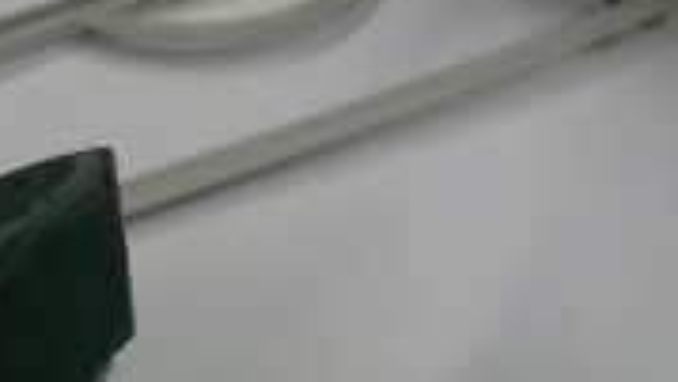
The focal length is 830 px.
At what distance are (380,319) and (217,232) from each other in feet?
0.184

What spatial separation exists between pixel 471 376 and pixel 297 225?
0.070 metres

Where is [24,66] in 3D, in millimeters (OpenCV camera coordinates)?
(-107, -44, 298)

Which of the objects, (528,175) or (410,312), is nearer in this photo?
(410,312)

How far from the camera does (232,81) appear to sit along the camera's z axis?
0.297m

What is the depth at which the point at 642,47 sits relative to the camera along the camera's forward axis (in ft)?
1.053

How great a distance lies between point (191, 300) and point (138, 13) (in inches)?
5.27

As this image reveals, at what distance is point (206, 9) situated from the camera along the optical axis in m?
0.326

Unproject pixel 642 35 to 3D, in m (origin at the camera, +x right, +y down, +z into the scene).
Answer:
(0.126, -0.065, 0.326)

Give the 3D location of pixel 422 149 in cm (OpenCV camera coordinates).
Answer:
(2.9, -1.4, 27.9)

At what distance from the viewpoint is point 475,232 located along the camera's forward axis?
25.6 centimetres

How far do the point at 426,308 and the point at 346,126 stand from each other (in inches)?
2.96

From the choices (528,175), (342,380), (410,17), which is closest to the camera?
(342,380)

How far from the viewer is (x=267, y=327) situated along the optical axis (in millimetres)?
232

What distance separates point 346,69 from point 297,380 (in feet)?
0.412

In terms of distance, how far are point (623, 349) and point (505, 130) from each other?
0.298 feet

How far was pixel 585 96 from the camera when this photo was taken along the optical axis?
0.301m

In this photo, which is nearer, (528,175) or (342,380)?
(342,380)

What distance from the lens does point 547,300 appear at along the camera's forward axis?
24.1 cm

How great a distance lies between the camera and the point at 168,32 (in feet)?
1.008

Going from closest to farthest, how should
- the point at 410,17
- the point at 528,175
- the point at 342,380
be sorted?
1. the point at 342,380
2. the point at 528,175
3. the point at 410,17

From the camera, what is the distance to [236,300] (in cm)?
23.8

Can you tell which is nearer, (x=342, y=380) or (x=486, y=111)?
(x=342, y=380)
